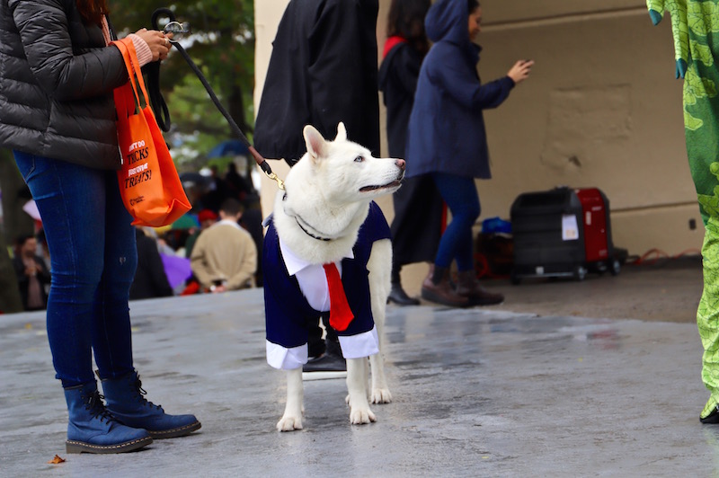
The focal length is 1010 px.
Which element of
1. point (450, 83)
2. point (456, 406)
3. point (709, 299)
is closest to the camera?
point (709, 299)

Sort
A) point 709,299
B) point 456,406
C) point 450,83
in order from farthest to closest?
point 450,83
point 456,406
point 709,299

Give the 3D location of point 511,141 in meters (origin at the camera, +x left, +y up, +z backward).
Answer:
(-1.74, 1.11, -11.46)

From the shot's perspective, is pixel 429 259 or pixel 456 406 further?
pixel 429 259

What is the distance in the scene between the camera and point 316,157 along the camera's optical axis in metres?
4.26

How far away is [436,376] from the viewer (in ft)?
18.0

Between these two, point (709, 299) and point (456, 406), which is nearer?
point (709, 299)

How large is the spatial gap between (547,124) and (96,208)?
8077mm

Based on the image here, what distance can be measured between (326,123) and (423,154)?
10.3 feet

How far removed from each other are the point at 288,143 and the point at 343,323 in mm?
1439

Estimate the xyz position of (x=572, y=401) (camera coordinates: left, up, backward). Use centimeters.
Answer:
(-97, -74, -457)

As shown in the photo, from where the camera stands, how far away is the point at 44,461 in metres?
4.20

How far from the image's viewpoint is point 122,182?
4.29 m

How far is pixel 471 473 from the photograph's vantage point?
3.46 metres

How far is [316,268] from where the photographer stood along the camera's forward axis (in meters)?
4.30

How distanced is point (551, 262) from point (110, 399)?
644cm

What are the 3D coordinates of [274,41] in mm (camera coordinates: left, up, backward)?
(484, 1125, -5734)

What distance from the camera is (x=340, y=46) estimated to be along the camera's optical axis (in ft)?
17.5

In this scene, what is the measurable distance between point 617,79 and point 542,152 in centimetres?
120

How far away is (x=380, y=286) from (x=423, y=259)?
155 inches

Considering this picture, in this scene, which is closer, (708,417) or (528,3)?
(708,417)

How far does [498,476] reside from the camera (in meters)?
3.39

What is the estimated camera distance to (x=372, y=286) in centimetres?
494
